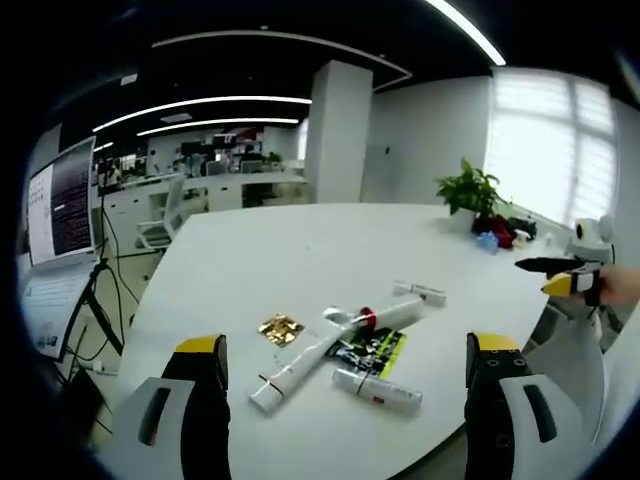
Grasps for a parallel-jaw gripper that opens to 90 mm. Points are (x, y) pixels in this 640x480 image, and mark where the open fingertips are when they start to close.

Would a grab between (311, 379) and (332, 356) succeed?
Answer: No

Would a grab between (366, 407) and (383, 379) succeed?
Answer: Yes

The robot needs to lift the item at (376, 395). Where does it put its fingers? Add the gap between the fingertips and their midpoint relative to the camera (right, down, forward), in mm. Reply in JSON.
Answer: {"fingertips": [[362, 408], [386, 377]], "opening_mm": 63, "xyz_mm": [46, 197, 233]}

